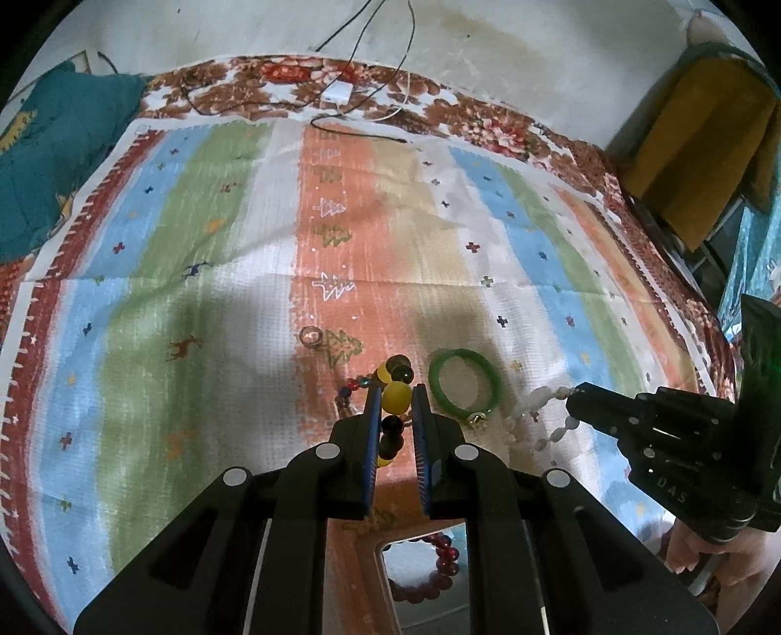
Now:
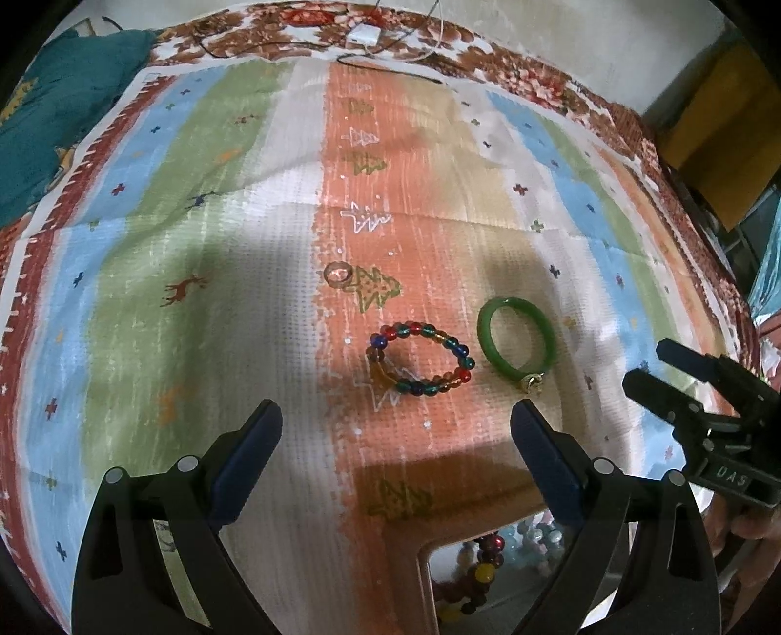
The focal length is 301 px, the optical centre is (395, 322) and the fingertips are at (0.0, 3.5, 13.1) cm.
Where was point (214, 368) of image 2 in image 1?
[212, 412]
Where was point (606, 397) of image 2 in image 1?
[553, 428]
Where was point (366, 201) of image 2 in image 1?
[333, 271]
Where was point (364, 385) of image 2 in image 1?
[334, 426]
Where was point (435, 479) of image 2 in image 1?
[396, 501]
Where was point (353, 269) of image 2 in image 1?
[323, 332]
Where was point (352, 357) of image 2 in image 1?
[324, 404]
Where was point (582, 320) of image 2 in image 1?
[528, 362]
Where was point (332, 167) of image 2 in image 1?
[305, 241]
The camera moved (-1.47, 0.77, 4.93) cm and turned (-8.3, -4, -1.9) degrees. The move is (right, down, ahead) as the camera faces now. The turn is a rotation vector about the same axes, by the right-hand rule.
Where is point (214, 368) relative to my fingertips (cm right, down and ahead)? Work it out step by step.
In image 1: (212, 412)
Lens distortion: too large to triangulate
Depth by eye ≈ 16.1 cm
Right of the camera ≈ -11.3 cm
Down from the camera ≈ 2.8 cm
From the fingertips = (right, down, depth) − fingertips = (-11.3, 2.8, 16.1) − (0.0, 3.5, 13.1) = (-11.3, -0.7, 3.0) cm
Between the fingers? no
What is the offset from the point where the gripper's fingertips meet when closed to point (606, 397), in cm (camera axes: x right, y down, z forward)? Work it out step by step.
In image 1: (553, 428)
Lens distortion: too large to triangulate
Depth by eye ≈ 23.0 cm
Right of the camera ≈ 20.1 cm
Down from the camera ≈ 7.2 cm
From the fingertips = (right, down, depth) − fingertips = (20.1, 7.2, 23.0) − (0.0, 3.5, 13.1) = (20.1, 3.7, 9.9) cm
Between the fingers? no
